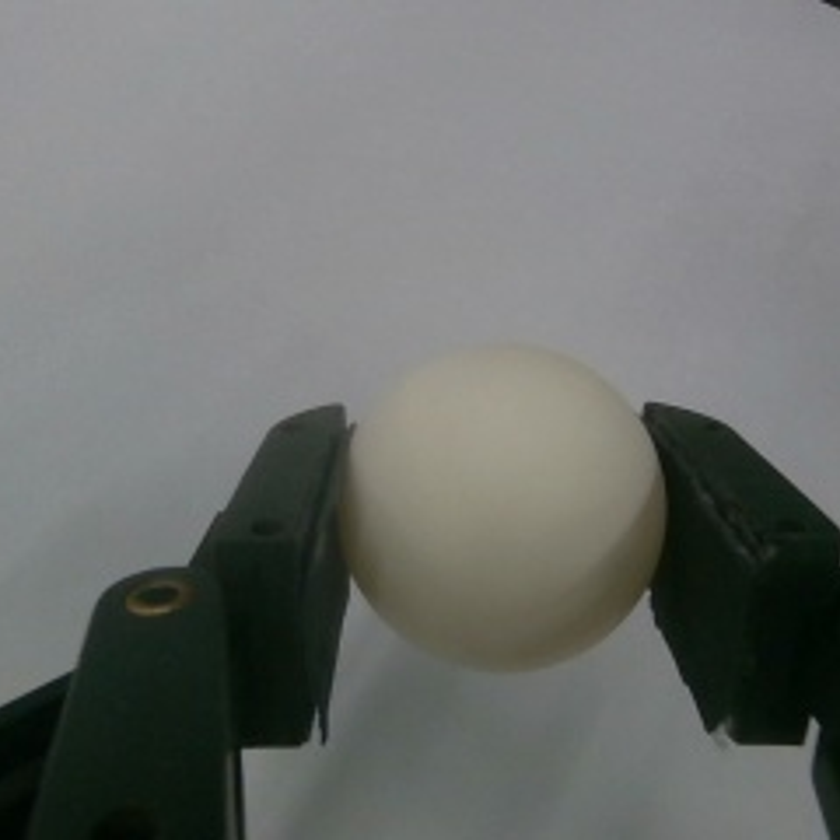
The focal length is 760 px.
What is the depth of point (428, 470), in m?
0.07
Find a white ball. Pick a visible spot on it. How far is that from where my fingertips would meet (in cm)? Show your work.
Where the fingertips would meet: at (485, 470), depth: about 11.4 cm
White ball: at (505, 498), depth: about 7.0 cm
Ahead = object depth - fingertip depth = 7.0 - 11.4 = -4.4 cm
Right of the fingertips: about -0.2 cm
Down from the fingertips: about 0.0 cm
Straight-line distance = sqrt(ahead^2 + right^2 + down^2) = sqrt((-4.4)^2 + (-0.2)^2 + 0.0^2) = 4.4 cm
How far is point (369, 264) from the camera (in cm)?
19.6
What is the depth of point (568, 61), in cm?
26.1
